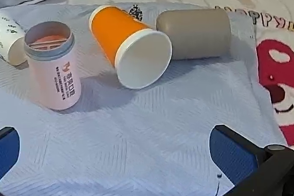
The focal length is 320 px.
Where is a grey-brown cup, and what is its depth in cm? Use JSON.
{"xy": [196, 35], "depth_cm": 45.7}
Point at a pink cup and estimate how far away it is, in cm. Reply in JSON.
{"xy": [54, 67], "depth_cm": 37.6}
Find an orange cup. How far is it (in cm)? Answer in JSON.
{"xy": [127, 46], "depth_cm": 41.7}
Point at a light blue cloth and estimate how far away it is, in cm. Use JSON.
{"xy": [138, 125], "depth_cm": 41.6}
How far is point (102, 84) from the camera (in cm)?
47.2
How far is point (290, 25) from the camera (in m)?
0.596
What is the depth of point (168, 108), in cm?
43.5
